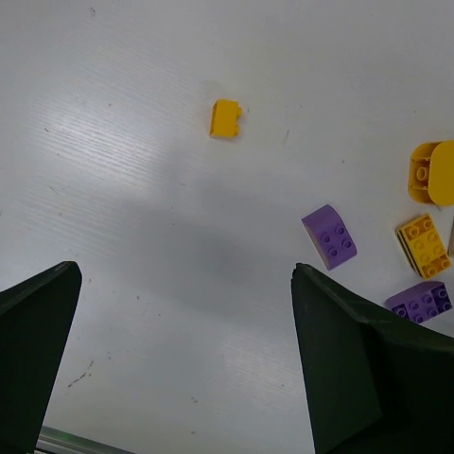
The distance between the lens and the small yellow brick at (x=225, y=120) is 33.1 cm.
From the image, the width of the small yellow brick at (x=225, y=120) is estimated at 2.4 cm.
